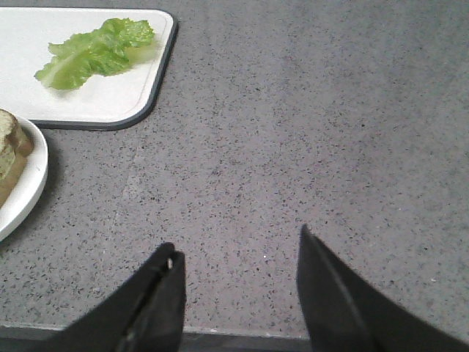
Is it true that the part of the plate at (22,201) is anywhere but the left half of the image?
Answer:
no
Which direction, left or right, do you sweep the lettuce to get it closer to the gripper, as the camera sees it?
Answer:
right
